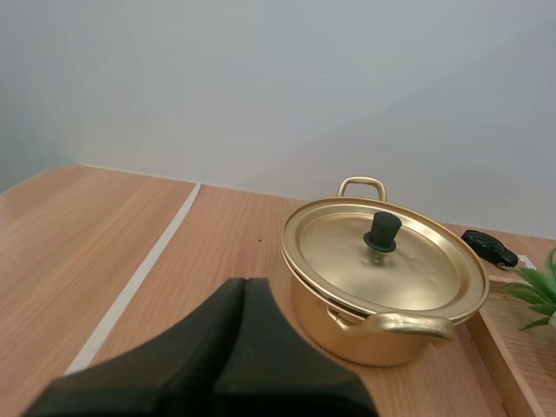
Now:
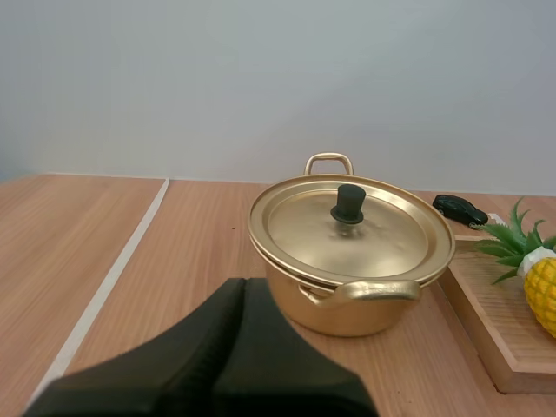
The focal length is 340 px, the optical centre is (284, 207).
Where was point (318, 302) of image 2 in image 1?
[346, 328]
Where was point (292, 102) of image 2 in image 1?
[330, 123]
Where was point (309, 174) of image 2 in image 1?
[343, 195]
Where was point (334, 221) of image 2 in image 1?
[367, 247]
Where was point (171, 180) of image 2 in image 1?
[202, 185]
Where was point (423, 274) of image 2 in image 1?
[456, 313]
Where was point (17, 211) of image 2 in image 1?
[56, 199]
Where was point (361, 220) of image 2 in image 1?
[394, 249]
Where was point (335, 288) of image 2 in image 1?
[367, 317]
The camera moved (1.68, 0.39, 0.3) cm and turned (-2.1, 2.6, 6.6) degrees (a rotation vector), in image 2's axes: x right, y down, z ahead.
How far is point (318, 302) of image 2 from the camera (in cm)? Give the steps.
In image 1: (346, 328)
Lens distortion: small
Without the rotation = (346, 328) rotated by (2.1, -2.6, -6.6) degrees = (342, 306)
Disparity in x = 342 - 318 = 24 px
Pixels from centre = 342 - 284 = 58 px
Depth = (focal length * move right - pixels from centre * move ahead) / disparity = (340 * 1.68 - 58 * 0.3) / 24 = (571.2 - 17.4) / 24 = 553.8 / 24 = 23.1 cm
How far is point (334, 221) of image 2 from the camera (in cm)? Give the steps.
In image 1: (367, 247)
Lens distortion: small
Without the rotation = (367, 247) rotated by (2.1, -2.6, -6.6) degrees = (354, 225)
Disparity in x = 354 - 334 = 20 px
Pixels from centre = 354 - 284 = 70 px
Depth = (focal length * move right - pixels from centre * move ahead) / disparity = (340 * 1.68 - 70 * 0.3) / 20 = (571.2 - 21) / 20 = 550.2 / 20 = 27.5 cm
